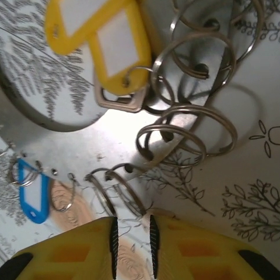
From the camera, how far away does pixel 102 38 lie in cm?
7.3

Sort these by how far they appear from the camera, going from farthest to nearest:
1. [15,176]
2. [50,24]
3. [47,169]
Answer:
[15,176]
[47,169]
[50,24]

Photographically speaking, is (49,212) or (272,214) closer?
(272,214)

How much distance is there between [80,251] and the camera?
0.069 metres

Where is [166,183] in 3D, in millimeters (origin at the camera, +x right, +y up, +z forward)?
(10, -17, 89)

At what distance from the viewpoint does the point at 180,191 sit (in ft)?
0.286

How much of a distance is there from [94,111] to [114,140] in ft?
0.052

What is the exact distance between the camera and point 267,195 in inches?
2.84

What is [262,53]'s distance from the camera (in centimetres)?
6.1

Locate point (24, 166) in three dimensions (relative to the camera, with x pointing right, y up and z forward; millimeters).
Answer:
(-66, -15, 128)

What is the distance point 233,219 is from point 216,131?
0.032 m

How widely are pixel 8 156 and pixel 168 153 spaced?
11.1 centimetres

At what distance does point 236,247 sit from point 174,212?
30 millimetres

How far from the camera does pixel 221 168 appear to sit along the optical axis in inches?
3.00

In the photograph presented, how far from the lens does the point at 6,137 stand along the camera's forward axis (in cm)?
12.4

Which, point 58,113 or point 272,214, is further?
point 58,113

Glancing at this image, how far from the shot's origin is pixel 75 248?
0.069 metres
